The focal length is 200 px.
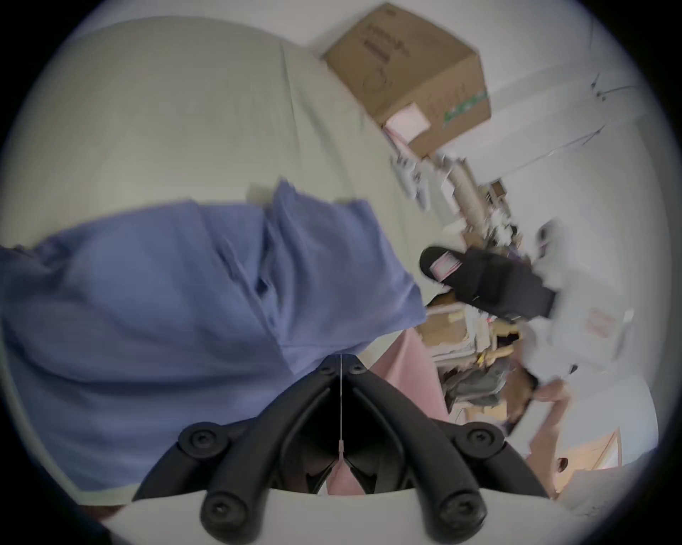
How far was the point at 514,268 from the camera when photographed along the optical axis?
0.400ft

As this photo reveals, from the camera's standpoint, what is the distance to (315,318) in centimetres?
15.5

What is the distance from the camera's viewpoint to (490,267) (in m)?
0.143

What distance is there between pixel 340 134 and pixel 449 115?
26.57 inches

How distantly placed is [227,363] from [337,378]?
0.075 meters

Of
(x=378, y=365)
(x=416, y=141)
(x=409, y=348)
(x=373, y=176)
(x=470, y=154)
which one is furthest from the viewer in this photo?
(x=470, y=154)

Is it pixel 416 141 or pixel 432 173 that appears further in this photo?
pixel 416 141

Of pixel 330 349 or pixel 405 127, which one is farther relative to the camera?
pixel 405 127

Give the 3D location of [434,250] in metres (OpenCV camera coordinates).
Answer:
(0.087, -0.021, 0.175)

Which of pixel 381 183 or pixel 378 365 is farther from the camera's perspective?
pixel 381 183

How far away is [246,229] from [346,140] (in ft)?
1.045

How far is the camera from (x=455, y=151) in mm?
1785

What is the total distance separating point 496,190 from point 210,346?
292.9 cm

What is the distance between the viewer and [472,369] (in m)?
1.134

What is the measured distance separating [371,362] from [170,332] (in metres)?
0.200

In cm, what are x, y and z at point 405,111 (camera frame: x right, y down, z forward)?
(23.7, -60.0, 56.6)

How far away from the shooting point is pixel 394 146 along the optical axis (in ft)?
1.979

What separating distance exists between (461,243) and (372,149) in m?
0.663

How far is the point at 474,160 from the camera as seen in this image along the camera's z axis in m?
1.814

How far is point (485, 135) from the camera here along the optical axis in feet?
4.893

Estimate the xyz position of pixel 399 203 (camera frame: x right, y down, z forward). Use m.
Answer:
(0.127, -0.154, 0.415)

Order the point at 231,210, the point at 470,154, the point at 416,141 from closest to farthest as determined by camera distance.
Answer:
1. the point at 231,210
2. the point at 416,141
3. the point at 470,154

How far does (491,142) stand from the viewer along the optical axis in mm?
1559
